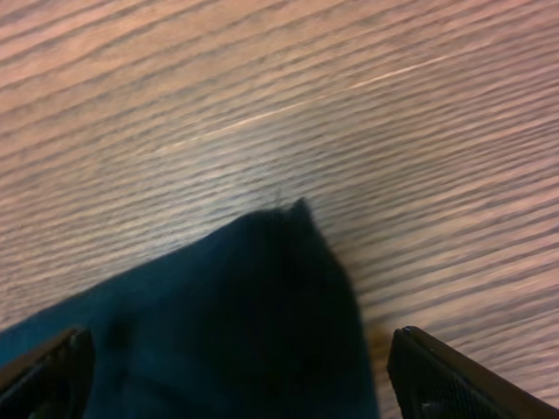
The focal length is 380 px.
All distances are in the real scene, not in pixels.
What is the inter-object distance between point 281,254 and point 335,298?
0.023 m

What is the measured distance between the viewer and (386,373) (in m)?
0.122

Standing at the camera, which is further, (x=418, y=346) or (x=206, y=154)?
(x=206, y=154)

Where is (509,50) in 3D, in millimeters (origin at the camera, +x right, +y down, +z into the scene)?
(80, -56, 140)

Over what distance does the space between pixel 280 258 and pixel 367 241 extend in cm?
2.9

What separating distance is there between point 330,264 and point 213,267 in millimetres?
38

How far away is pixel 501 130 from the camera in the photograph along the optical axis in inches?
5.33

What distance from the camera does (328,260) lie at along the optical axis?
127mm

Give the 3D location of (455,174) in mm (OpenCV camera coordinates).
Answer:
(59, -12, 132)

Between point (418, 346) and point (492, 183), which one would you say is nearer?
point (418, 346)

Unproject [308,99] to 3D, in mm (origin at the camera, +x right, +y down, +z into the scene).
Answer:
(10, -39, 135)

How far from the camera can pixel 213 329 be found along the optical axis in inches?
4.80

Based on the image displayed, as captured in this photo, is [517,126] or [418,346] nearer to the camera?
[418,346]

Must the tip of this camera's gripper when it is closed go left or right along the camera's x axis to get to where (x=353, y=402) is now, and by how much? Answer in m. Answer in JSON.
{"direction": "right", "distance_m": 0.033}

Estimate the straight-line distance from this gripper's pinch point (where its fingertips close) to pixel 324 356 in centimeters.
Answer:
3.8

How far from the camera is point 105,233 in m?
0.125

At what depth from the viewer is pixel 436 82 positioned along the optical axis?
0.451 ft

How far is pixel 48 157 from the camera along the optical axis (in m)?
0.129

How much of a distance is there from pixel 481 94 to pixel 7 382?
0.509 ft

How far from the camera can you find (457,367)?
0.240 feet

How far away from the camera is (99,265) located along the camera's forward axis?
0.406 feet

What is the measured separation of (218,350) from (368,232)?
63 millimetres

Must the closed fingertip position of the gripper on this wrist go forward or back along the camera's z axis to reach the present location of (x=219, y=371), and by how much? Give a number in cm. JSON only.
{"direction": "forward", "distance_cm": 2.6}

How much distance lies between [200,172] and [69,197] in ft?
0.157

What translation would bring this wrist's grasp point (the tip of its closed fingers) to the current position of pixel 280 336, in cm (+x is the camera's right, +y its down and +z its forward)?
(1.0, 0.7, 2.8)
